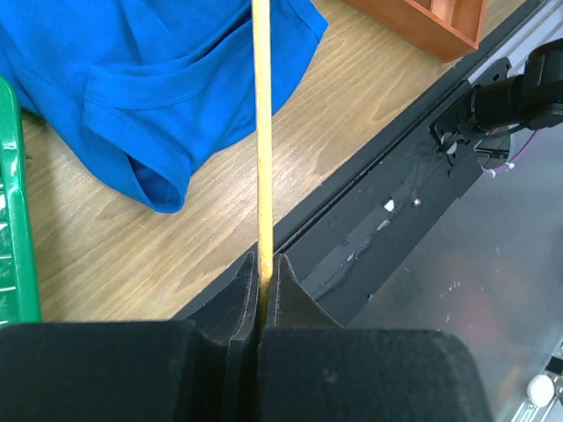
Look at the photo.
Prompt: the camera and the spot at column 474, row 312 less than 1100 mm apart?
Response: Yes.

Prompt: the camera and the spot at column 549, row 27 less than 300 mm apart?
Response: No.

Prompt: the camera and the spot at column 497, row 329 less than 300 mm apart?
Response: No.

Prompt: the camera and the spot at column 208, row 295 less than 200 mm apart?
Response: No.

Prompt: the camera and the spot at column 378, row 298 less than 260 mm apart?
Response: No.

